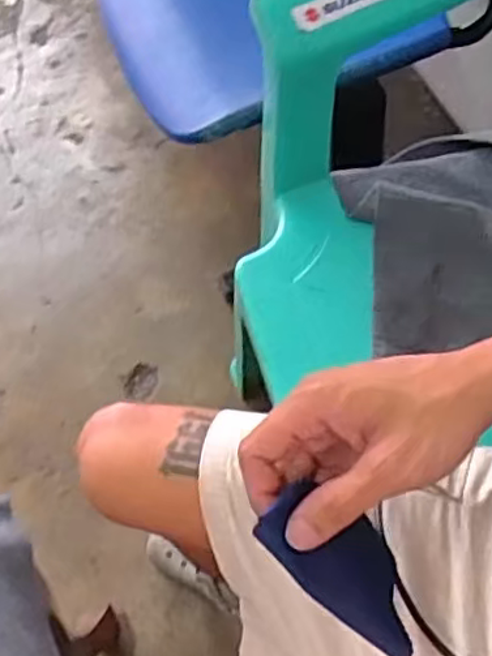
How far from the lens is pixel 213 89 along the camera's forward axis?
93.4cm

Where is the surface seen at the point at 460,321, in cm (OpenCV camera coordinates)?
(20.9, -0.7, 74.0)

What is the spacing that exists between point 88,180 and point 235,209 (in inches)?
11.81

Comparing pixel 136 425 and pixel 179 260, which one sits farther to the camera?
pixel 179 260

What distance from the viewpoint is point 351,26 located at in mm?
684

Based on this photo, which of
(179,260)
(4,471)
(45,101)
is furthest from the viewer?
(45,101)

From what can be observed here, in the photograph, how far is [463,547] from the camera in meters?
0.497

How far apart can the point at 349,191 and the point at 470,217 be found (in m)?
0.132

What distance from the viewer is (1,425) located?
117.7 cm

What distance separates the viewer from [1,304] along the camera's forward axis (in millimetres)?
1281

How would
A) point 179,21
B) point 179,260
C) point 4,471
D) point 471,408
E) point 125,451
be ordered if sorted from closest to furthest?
1. point 471,408
2. point 125,451
3. point 179,21
4. point 4,471
5. point 179,260

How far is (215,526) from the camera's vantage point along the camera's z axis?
54.6 cm

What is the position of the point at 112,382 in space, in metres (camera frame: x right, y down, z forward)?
(-0.210, 0.085, 1.202)

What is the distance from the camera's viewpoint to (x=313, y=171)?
31.57 inches

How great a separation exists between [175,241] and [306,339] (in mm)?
580

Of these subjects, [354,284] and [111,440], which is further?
[354,284]

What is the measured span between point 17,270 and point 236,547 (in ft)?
2.993

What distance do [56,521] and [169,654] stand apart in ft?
0.806

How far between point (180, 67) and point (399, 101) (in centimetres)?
57.1

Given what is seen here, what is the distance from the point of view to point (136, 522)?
0.591 metres

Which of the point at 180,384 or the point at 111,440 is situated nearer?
the point at 111,440

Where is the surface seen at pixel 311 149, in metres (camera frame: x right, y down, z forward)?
(0.069, -0.189, 0.787)

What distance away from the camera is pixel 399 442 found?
341 mm
